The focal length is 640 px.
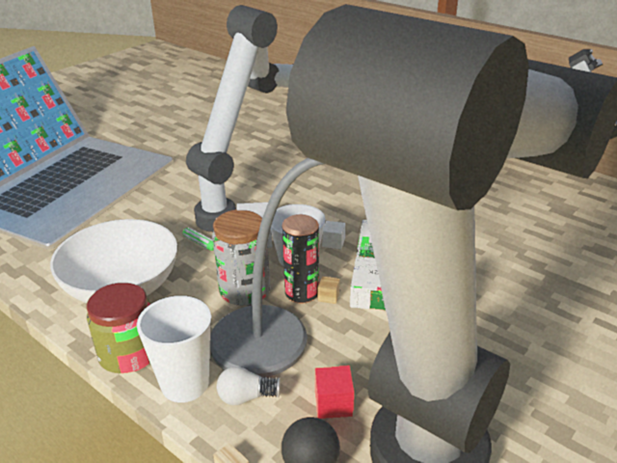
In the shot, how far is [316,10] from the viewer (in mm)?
1584

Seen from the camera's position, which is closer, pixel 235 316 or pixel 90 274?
pixel 235 316

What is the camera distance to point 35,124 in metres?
1.337

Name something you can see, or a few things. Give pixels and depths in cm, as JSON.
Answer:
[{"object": "can", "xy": [301, 258], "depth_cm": 92.0}, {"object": "jar", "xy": [238, 256], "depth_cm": 91.2}, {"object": "laptop", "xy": [17, 151], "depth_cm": 129.6}, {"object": "block", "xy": [334, 234], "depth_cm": 107.5}]

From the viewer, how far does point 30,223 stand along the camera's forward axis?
1.146 metres

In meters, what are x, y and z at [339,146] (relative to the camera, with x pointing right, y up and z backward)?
(0.019, 0.052, -0.388)

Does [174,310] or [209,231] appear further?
[209,231]

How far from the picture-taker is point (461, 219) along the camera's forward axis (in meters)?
0.443

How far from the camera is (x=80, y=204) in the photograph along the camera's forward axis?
1.198m

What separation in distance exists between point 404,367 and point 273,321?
339 mm

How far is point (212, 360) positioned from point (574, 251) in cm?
63.1

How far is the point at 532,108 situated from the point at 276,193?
0.347 meters

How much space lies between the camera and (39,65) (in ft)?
4.494

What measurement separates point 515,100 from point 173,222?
0.860 meters

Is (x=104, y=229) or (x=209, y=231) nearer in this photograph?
(x=104, y=229)

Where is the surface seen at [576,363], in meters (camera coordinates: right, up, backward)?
(0.364, -0.179, -0.867)

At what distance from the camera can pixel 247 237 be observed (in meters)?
0.902

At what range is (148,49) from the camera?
196.6cm
